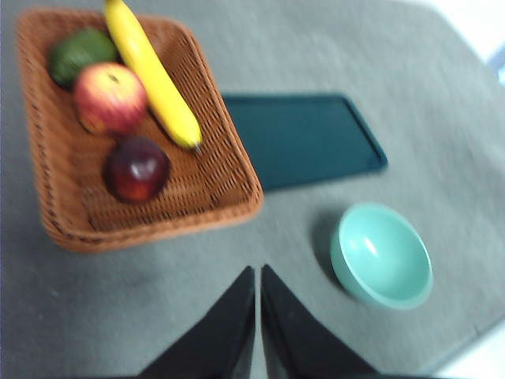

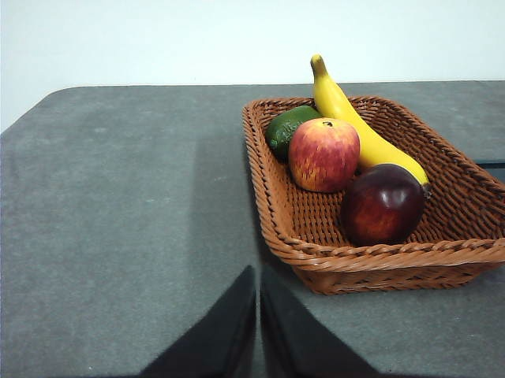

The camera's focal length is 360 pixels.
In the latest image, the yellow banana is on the right.
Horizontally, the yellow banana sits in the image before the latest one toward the left.
